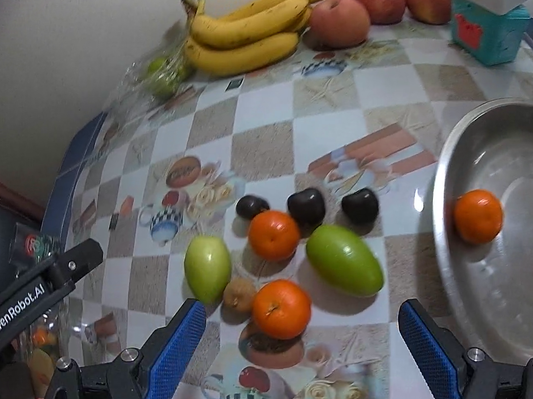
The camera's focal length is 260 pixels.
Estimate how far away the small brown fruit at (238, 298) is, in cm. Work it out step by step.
True size ≈ 2.4 cm
Opposite edges: (235, 310), (244, 278)
Apparent size = sqrt((244 - 235)^2 + (310 - 278)^2) = 33 px
Distance = focal length * true size / apparent size = 260 * 2.4 / 33 = 18.9 cm
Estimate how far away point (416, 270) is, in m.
0.162
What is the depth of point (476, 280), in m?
0.144
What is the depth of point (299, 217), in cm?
18.0
